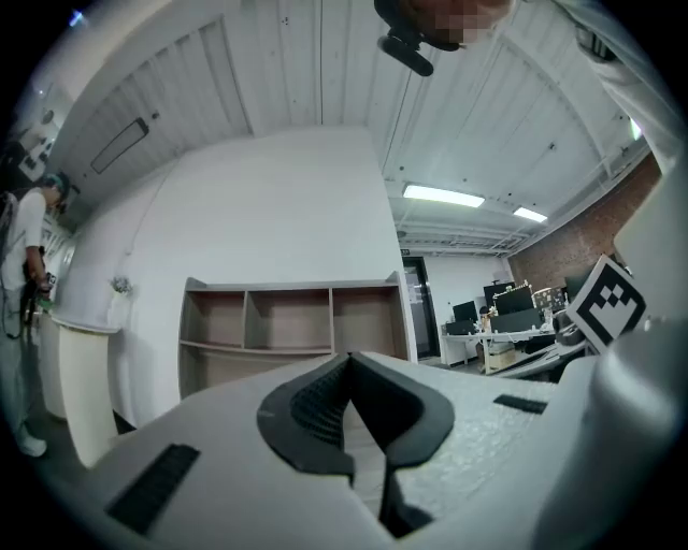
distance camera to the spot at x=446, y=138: 1.34 metres
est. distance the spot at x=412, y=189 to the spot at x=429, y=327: 2.94 metres
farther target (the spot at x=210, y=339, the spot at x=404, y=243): the spot at x=404, y=243
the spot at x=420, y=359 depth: 3.05 metres
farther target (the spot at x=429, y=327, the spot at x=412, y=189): the spot at x=429, y=327
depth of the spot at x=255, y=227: 0.78 metres
